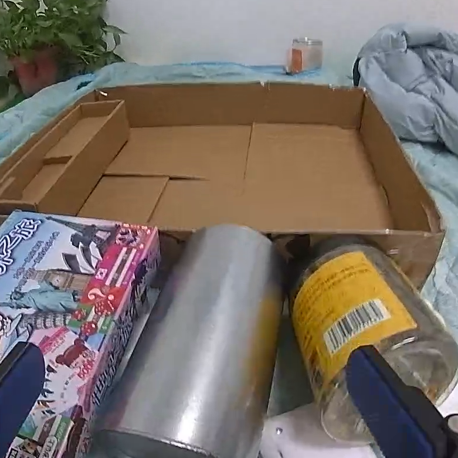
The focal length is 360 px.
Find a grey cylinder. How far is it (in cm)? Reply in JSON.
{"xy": [186, 410], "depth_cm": 15.0}
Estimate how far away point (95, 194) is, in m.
0.435
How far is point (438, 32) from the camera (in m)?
0.444
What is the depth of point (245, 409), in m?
0.161
